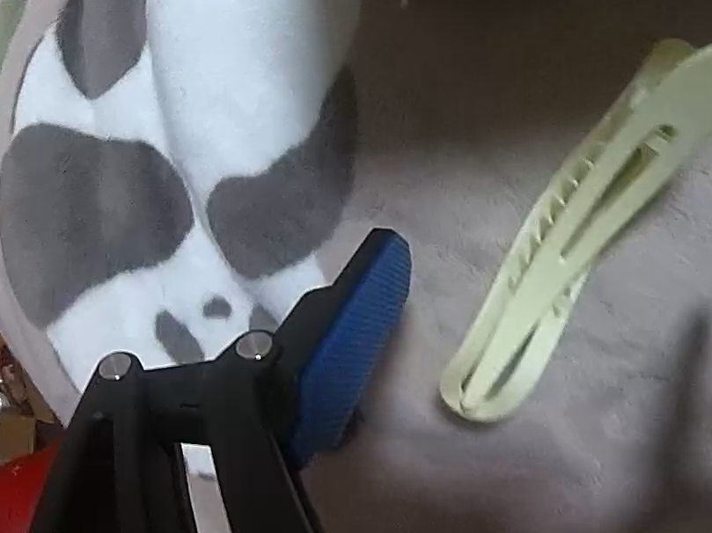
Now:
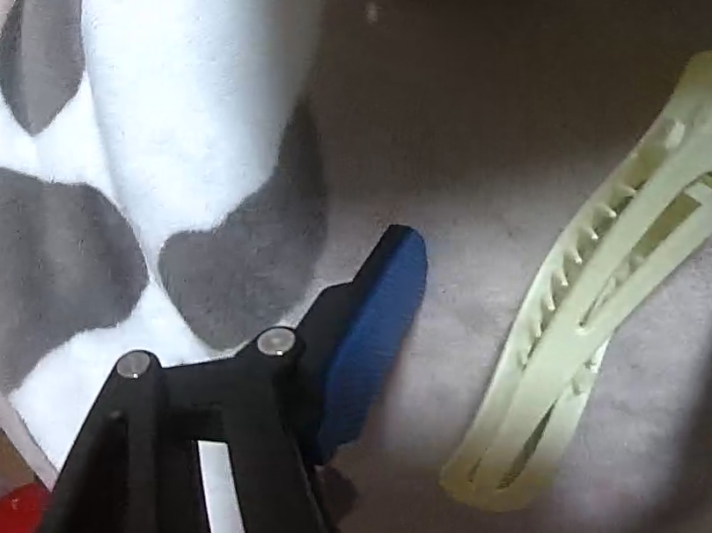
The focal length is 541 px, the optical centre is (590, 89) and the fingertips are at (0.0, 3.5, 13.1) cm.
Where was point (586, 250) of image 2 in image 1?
[568, 194]
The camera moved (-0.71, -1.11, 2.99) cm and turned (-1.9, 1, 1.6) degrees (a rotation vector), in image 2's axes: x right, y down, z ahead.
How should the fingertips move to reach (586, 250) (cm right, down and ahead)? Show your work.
Same point in image 1: (568, 194)
Lens distortion: small
With the camera's turn undone = (568, 194) rotated by (1.9, -1, -1.6) degrees = (561, 176)
Parallax in y = 176 − 250 = -74 px
Pixels from centre = 176 − 89 = 87 px
Depth = (focal length × move down − pixels from centre × move ahead) ÷ parallax = (541 × (-1.11) − 87 × 2.99) ÷ (-74) = (-600.51 − 260.13) ÷ (-74) = -860.64 ÷ (-74) = 11.6 cm
Right of the camera = (x − centre x) × depth ÷ focal length = (586 − 590) × 11.6 ÷ 541 = -0.1 cm
Down from the camera = (y − centre y) × depth ÷ focal length = (250 − 89) × 11.6 ÷ 541 = 3.5 cm
From the fingertips = (right, down, depth) − fingertips = (-0.1, 3.5, 11.6) − (0.0, 3.5, 13.1) = (-0.1, 0.0, -1.5) cm
Is that point where the fingertips would close? yes
